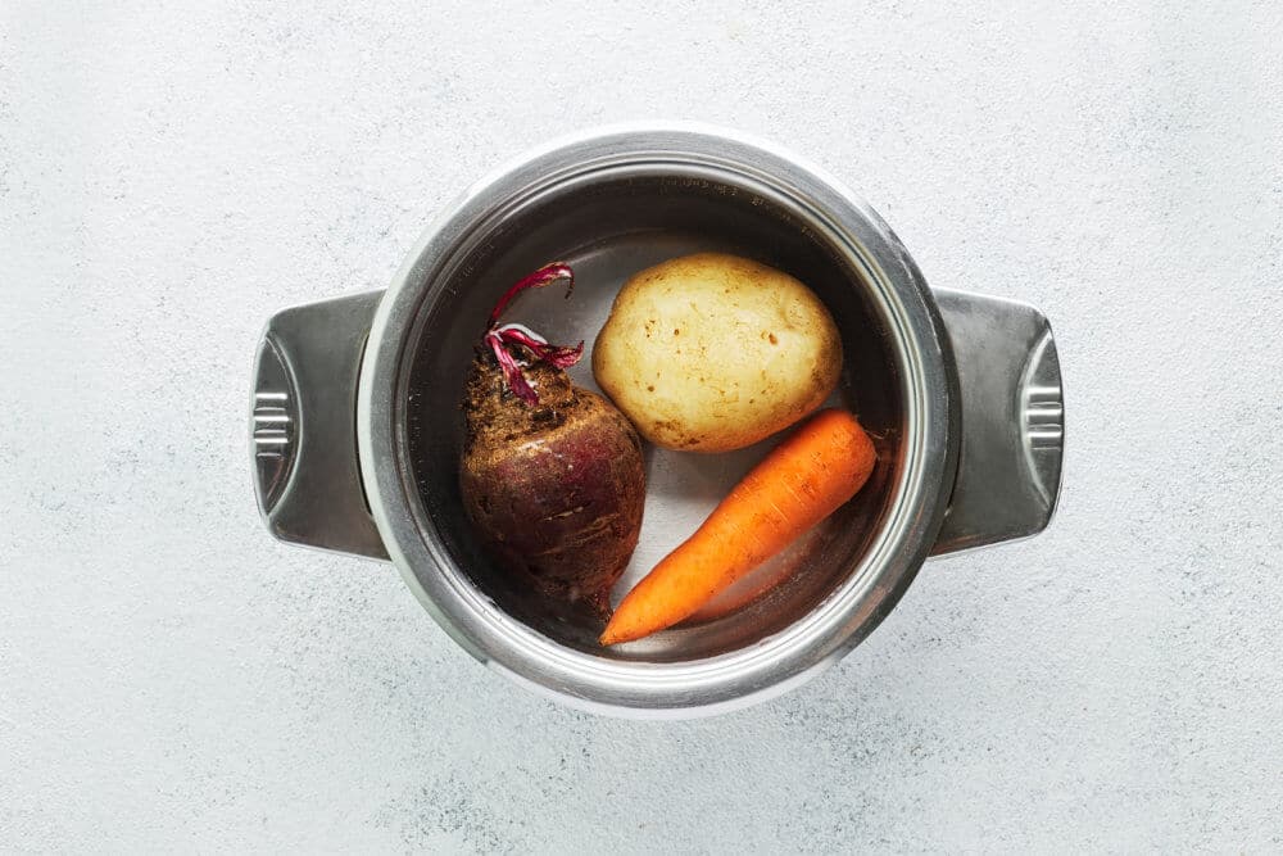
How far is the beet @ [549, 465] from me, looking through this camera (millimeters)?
Estimated at 556 millimeters.
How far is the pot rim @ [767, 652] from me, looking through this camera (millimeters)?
Estimated at 537 millimeters.
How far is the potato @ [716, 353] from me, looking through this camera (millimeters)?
Estimated at 568 millimeters.
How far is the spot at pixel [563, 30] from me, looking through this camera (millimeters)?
Estimated at 668 millimeters.
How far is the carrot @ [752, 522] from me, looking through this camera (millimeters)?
Estimated at 601 millimeters.
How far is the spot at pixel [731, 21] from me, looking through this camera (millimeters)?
Estimated at 670 millimeters.
